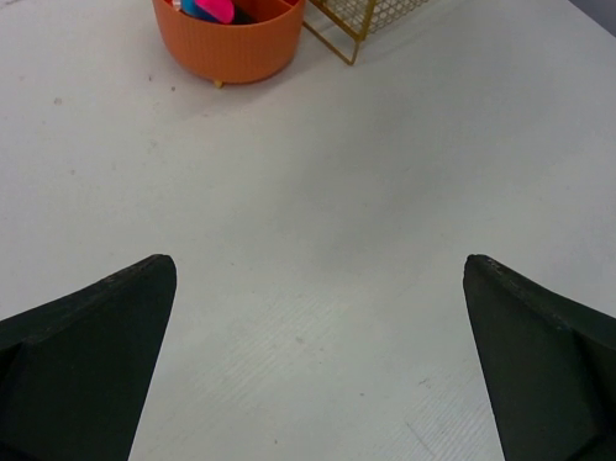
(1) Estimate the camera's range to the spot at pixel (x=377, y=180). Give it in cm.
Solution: Around 47.9 cm.
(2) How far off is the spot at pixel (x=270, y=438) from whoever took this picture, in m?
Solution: That's 0.372 m.
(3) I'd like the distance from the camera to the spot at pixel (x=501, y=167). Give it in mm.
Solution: I'd say 504 mm.
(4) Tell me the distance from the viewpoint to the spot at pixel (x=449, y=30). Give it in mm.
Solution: Looks like 585 mm.
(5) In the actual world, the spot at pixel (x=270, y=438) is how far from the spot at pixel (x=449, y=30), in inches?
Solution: It's about 19.9 in.
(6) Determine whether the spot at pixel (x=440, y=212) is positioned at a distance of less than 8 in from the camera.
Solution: no
